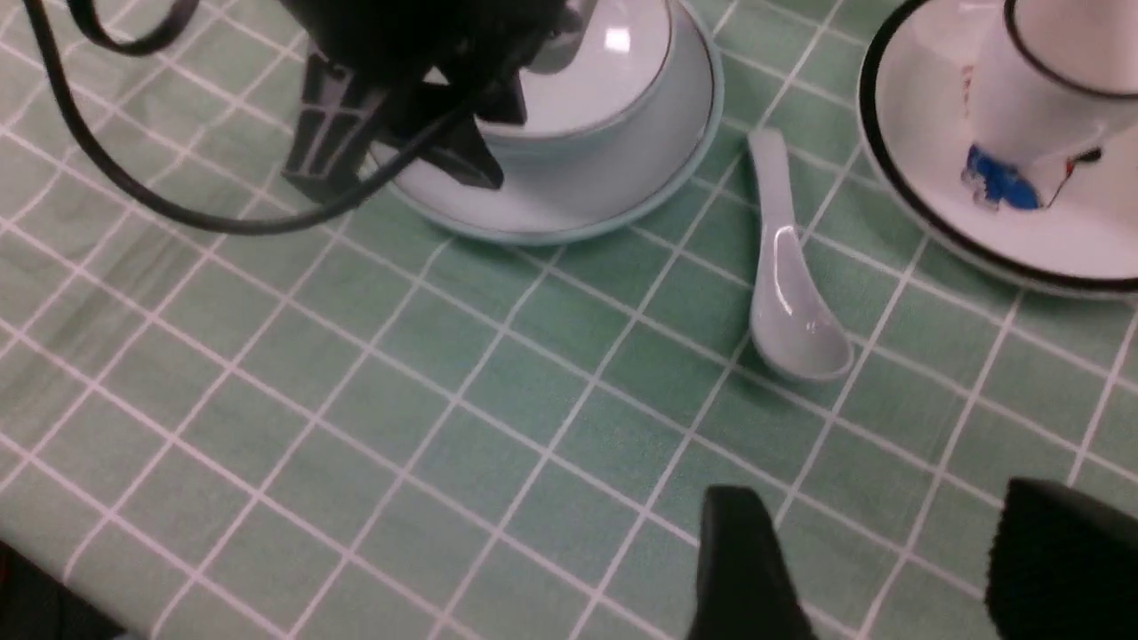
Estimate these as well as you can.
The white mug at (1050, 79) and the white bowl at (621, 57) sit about 17.4 centimetres from each other.
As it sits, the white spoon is 1.7 centimetres tall.
